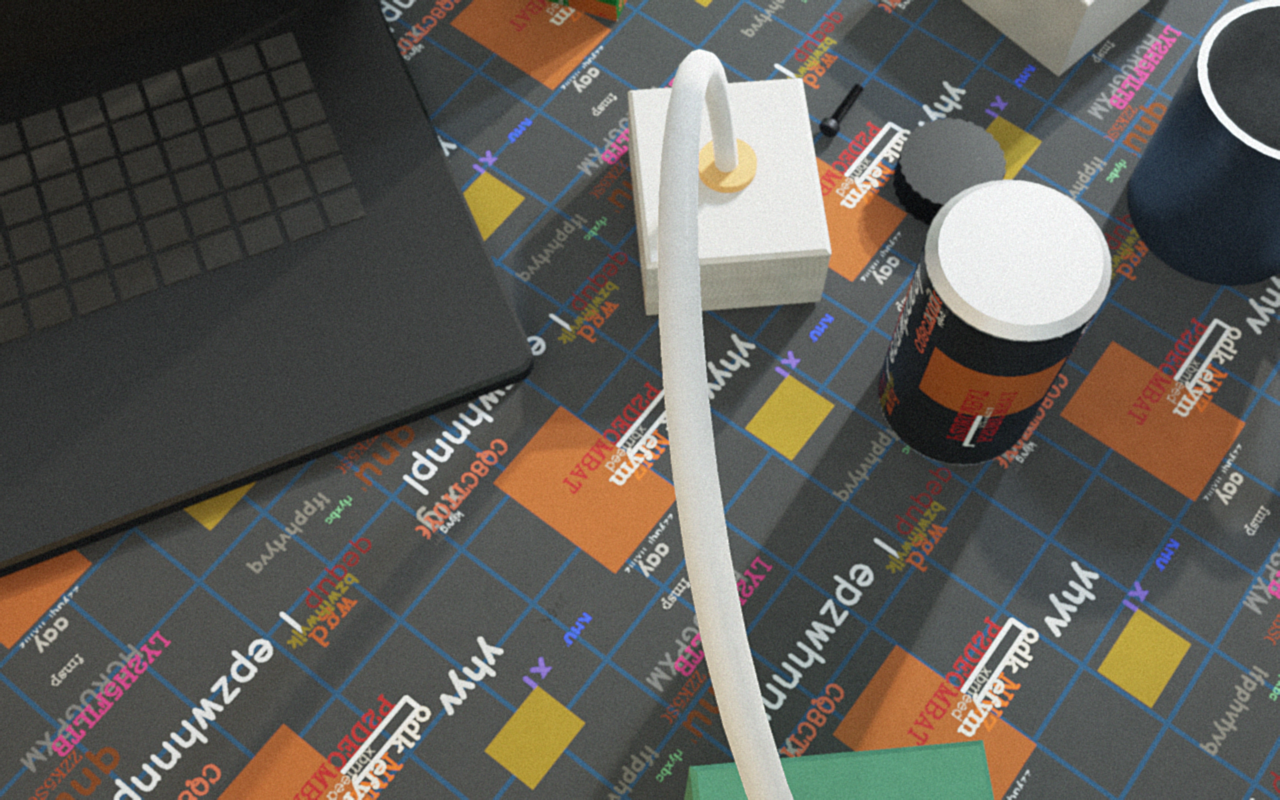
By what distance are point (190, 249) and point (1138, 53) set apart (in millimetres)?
455

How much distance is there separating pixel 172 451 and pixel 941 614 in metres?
0.322

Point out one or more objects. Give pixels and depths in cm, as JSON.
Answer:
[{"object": "cap", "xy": [944, 165], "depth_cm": 65.7}, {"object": "can", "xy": [991, 319], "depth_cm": 50.7}]

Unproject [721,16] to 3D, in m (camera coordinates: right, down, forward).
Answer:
(0.040, -0.188, 0.716)

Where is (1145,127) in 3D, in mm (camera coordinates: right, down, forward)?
(238, -128, 688)

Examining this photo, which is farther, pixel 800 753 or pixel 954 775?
pixel 800 753

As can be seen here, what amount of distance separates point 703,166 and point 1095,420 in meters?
0.199

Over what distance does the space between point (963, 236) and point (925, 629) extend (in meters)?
0.164

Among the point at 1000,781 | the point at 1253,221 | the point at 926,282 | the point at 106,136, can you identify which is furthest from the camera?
the point at 106,136

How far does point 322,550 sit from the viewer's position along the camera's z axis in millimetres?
599

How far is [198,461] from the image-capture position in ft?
1.978

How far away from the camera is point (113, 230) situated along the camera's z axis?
65.0cm

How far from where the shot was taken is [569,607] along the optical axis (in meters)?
0.589

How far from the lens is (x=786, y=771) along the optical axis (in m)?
0.449

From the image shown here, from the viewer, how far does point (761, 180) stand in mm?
623

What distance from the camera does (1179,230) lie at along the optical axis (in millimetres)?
635

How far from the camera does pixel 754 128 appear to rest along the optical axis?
0.634 meters

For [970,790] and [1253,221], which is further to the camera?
[1253,221]
